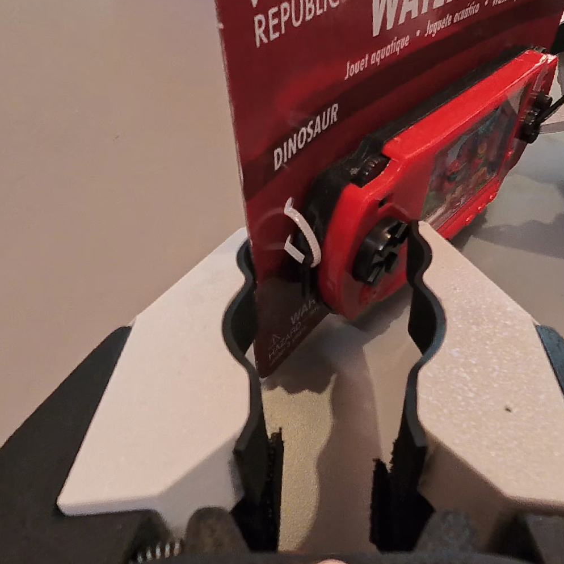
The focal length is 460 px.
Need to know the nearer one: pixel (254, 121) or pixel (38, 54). Pixel (254, 121).
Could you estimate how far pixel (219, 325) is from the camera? Around 9.4 centimeters.
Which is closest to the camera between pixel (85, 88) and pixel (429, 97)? Pixel (429, 97).
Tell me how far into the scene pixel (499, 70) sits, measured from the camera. Around 15.8 centimeters.
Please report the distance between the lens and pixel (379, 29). Around 11.2 centimeters.
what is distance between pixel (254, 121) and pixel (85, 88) Around 18.9 centimeters.
